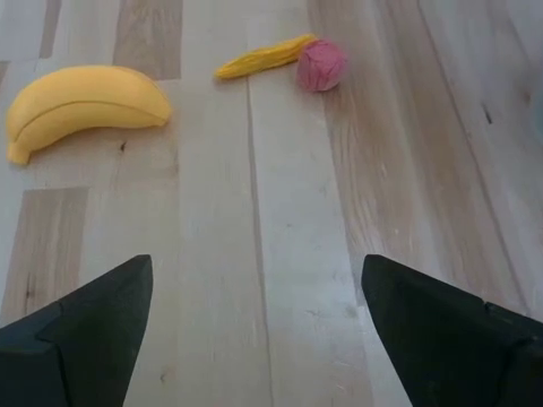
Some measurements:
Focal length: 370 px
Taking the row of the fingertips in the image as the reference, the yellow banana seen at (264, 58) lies above it.
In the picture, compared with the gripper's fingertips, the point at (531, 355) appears lower.
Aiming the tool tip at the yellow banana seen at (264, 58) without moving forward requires 1.4 centimeters to the right and 6.2 centimeters up.
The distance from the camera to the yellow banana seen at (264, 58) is 22.6 centimeters.
